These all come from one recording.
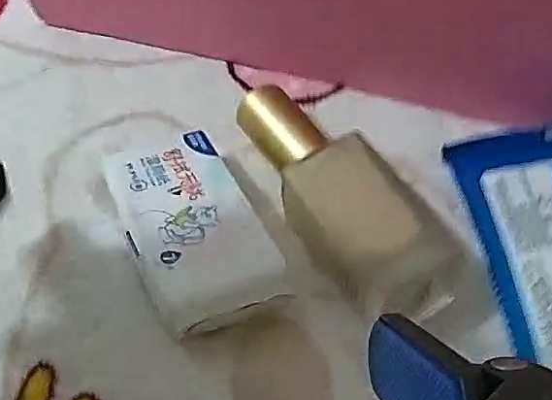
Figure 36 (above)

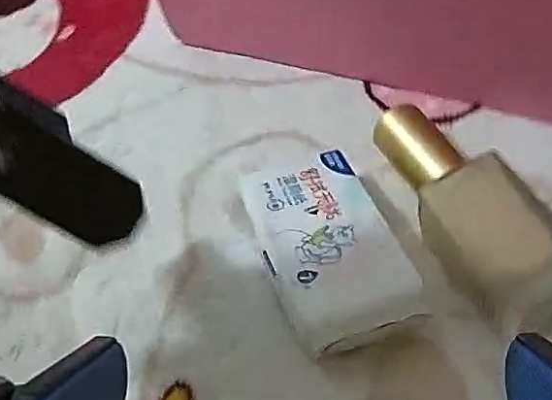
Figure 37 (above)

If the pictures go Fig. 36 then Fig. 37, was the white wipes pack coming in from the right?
no
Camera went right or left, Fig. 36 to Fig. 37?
left
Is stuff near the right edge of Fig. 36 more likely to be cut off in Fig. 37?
yes
